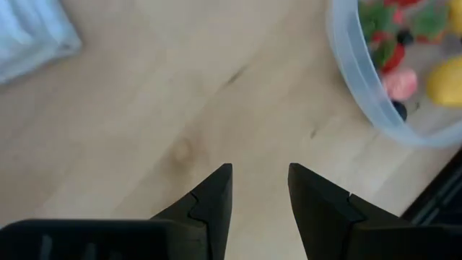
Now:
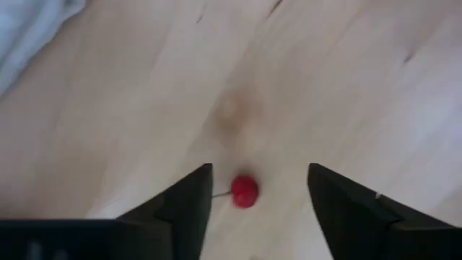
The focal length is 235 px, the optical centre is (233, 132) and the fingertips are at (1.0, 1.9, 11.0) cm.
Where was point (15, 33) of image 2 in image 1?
[6, 62]
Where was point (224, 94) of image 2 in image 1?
[179, 140]
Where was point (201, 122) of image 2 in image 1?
[154, 161]
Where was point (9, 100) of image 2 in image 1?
out of view
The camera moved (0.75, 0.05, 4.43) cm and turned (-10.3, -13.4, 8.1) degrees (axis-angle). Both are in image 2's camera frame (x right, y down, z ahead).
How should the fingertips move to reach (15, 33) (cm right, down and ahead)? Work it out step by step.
In image 1: (6, 62)
Lens distortion: small
Without the rotation = (6, 62) rotated by (10.3, 13.4, -8.1) degrees = (77, 56)
Disparity in x = 77 − 15 = 62 px
Pixels from centre = 77 − 233 = -156 px
Depth = (focal length × move right − pixels from centre × move ahead) / disparity = (235 × 0.75 − (-156) × 4.43) / 62 = (176.25 − (-691.08)) / 62 = 867.33 / 62 = 14.0 cm
Right of the camera ≈ -13.1 cm
Down from the camera ≈ -6.0 cm
Offset = (right, down, depth) − fingertips = (-13.1, -6.0, 14.0) − (1.0, 1.9, 11.0) = (-14.1, -7.9, 3.0) cm
Is that point where the fingertips would close? no
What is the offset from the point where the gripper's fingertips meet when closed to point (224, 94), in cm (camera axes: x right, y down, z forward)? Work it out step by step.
In image 1: (179, 140)
Lens distortion: small
Without the rotation = (179, 140) rotated by (10.3, 13.4, -8.1) degrees = (233, 101)
Disparity in x = 233 − 224 = 9 px, too small to triangulate
Depth by eye ≈ 18.4 cm
Right of the camera = (x − centre x) × depth / focal length = (224 − 233) × 18.4 / 235 = -0.7 cm
Down from the camera = (y − centre y) × depth / focal length = (94 − 132) × 18.4 / 235 = -3.0 cm
Offset = (right, down, depth) − fingertips = (-0.7, -3.0, 18.4) − (1.0, 1.9, 11.0) = (-1.7, -4.9, 7.4) cm
Is that point where the fingertips would close? no
